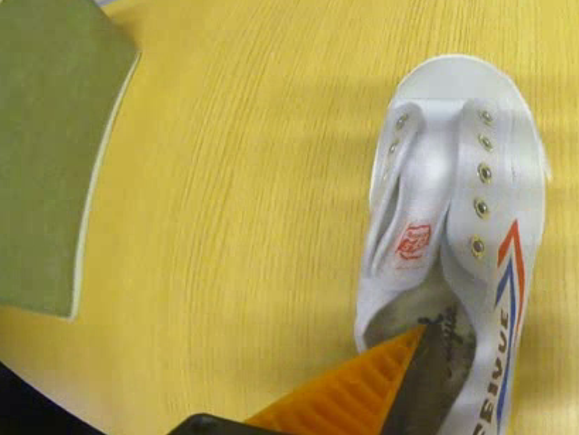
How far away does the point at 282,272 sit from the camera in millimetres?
289

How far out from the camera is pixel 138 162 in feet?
1.249

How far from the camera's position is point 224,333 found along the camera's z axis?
30.0cm

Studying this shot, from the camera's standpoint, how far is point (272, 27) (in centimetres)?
36.1

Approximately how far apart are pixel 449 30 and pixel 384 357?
0.845 feet

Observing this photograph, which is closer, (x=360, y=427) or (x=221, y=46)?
(x=360, y=427)

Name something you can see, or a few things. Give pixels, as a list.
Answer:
- green fabric box [10,132]

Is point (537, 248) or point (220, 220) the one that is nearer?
point (537, 248)

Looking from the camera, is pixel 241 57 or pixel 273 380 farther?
pixel 241 57

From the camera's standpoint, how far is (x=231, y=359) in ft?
0.961

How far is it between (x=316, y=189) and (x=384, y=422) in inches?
8.12

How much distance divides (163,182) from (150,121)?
0.070 meters

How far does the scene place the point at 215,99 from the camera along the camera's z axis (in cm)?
36.1

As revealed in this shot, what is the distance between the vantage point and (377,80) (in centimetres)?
29.6

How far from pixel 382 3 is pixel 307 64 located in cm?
7.9

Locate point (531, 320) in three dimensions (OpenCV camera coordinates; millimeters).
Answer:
(118, 65, 211)

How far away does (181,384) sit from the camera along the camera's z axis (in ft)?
1.013

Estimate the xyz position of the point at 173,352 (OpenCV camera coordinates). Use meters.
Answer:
(-0.095, 0.107, 0.317)
